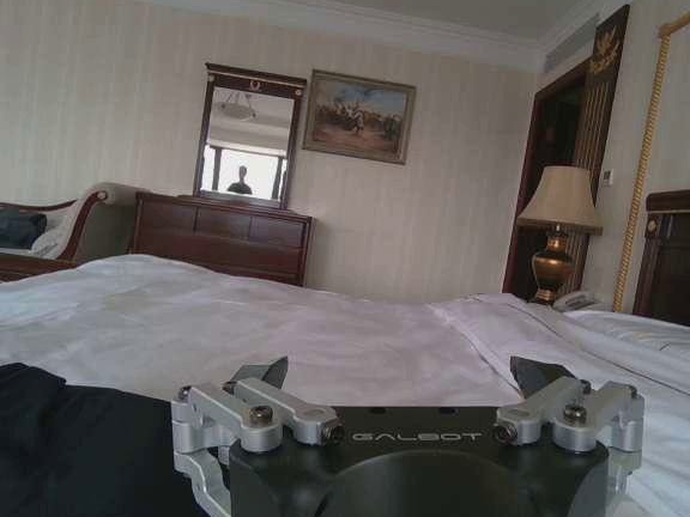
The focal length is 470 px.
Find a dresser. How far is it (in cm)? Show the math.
Location: (230, 237)
Opposite edges: (137, 222), (307, 250)
Apparent span = √((307 − 137)² + (250 − 222)²) = 172 px
Real span ≈ 113.3 cm
Depth = focal length × real span / apparent span = 470 × 113.3 / 172 = 309.6 cm
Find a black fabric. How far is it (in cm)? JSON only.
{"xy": [22, 227], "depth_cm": 298.5}
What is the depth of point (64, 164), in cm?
347.3
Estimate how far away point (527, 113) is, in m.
3.714
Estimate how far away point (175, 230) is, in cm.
309.5
